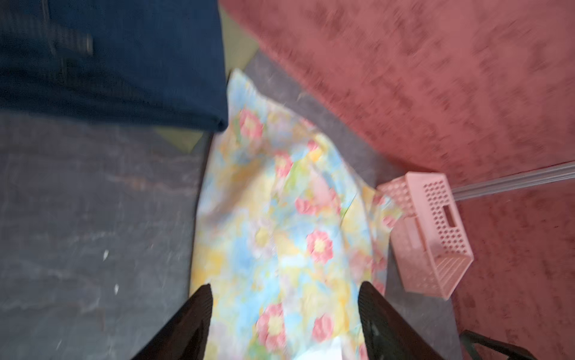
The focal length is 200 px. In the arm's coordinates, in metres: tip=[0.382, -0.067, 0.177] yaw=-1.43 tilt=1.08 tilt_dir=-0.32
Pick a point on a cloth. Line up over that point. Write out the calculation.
Cloth: at (294, 228)
Going straight down, the gripper lands at: (184, 285)
Offset right in the image ≈ 0.133 m
Offset up in the image ≈ 0.070 m
Image right, in the arm's axes = (cos(yaw), sin(yaw)) = (cos(-1.43), sin(-1.43)) = (0.140, -0.990)
Image up, in the arm's axes = (-sin(yaw), cos(yaw)) = (0.990, 0.140)
Move = offset right * image right + offset up * image up = 0.133 * (0.140, -0.990) + 0.070 * (0.990, 0.140) = (0.088, -0.122) m
Goal = tip + move = (0.382, -0.067) + (0.088, -0.122) = (0.470, -0.189) m
Length of the move = sqrt(0.088^2 + (-0.122)^2) = 0.150 m
Lined up before moving (within 0.02 m)? 0.150 >= 0.02, so no
